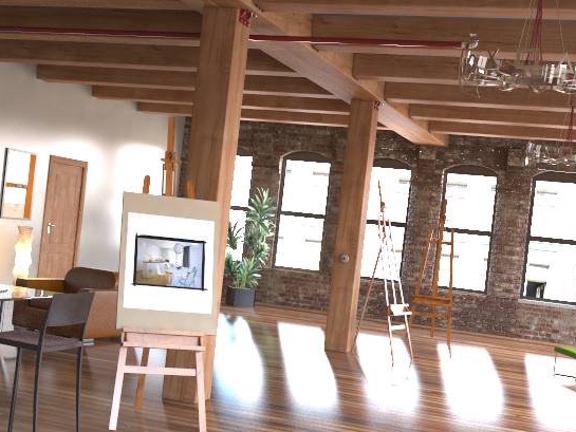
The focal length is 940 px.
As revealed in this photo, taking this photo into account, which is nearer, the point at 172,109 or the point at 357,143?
the point at 357,143

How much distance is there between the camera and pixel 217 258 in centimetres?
657

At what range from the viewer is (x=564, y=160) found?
8.93 meters

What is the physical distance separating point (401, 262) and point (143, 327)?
410 inches

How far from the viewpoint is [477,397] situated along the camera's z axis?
356 inches

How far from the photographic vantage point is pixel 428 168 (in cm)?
1590

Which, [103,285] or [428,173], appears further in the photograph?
[428,173]

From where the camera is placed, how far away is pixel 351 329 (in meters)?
11.5

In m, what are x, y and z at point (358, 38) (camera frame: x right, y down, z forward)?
(0.58, -1.47, 7.77)

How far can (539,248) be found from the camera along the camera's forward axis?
611 inches

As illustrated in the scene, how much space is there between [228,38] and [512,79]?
297 centimetres

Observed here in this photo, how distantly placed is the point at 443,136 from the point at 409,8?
28.4 ft

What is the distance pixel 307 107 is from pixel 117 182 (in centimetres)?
388

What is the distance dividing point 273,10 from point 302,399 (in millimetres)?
3226

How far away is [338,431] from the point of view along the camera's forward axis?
6.79 m

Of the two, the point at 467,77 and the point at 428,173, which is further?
the point at 428,173

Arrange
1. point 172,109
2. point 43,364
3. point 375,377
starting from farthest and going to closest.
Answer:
point 172,109, point 375,377, point 43,364

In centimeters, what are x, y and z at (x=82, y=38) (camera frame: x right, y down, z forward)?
(-208, -180, 951)

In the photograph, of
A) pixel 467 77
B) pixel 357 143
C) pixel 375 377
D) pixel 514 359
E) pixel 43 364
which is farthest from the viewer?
pixel 514 359

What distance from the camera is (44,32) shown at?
8774 millimetres

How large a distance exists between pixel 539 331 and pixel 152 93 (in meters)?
7.28

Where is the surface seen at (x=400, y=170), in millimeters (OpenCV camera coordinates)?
(1953, -791, 16381)

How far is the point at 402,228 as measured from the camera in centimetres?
1628
